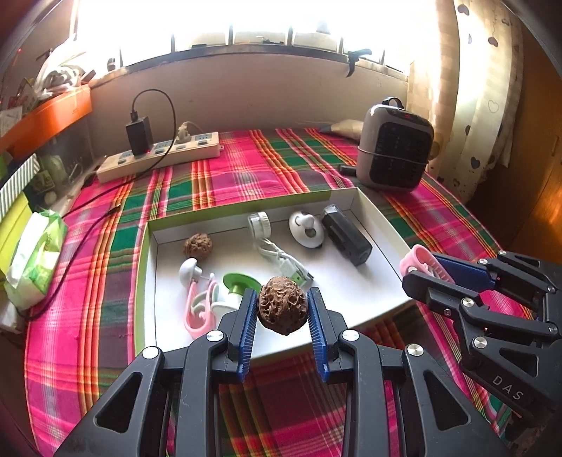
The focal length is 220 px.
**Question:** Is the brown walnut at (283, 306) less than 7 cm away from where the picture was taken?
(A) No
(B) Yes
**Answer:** (A) No

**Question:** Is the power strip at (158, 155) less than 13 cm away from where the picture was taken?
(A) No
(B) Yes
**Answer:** (A) No

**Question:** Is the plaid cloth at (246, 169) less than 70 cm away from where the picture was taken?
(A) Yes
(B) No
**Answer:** (A) Yes

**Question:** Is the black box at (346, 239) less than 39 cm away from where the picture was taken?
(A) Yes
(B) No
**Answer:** (A) Yes

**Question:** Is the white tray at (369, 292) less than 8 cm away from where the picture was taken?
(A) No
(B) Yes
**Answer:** (A) No

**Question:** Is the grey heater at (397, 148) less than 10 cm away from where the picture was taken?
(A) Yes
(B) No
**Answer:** (B) No

